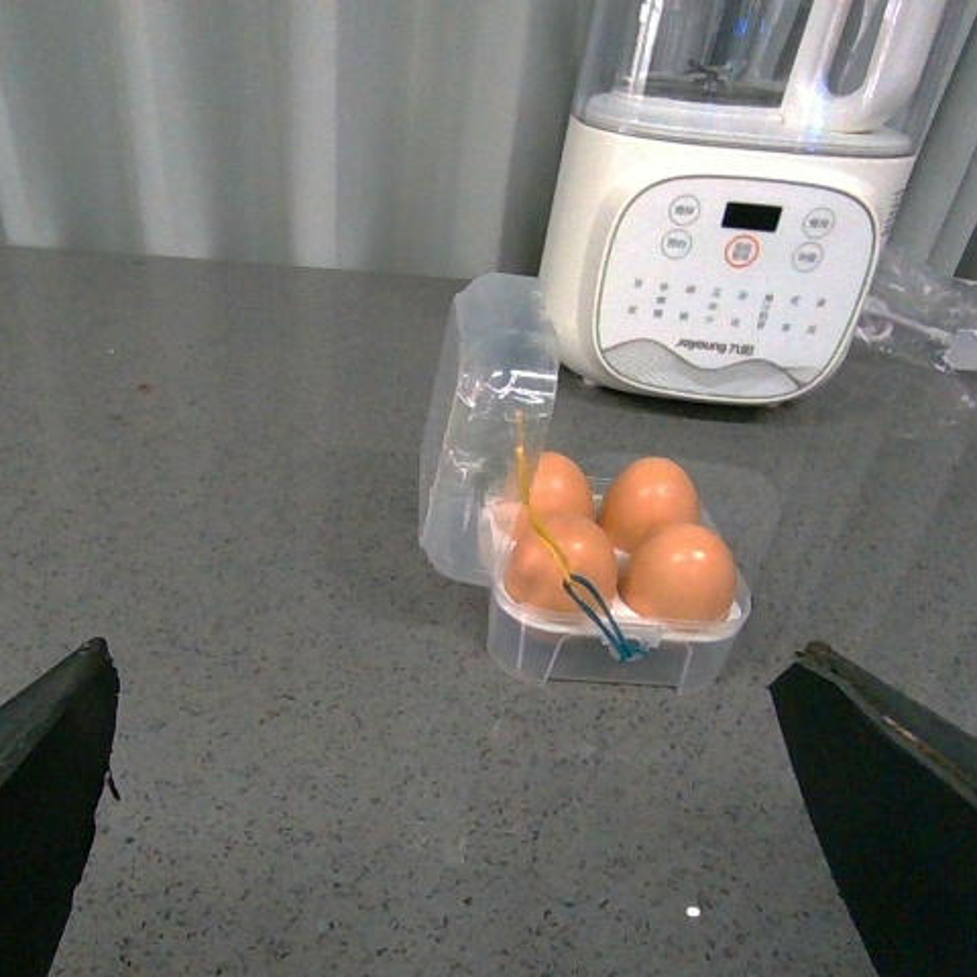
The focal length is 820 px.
For my lab report, what is the width of the egg at (680, 579)? Measure in cm.
4.0
Work out how far the egg at (680, 579) is from the camera's viewpoint. Measure in cm.
29.9
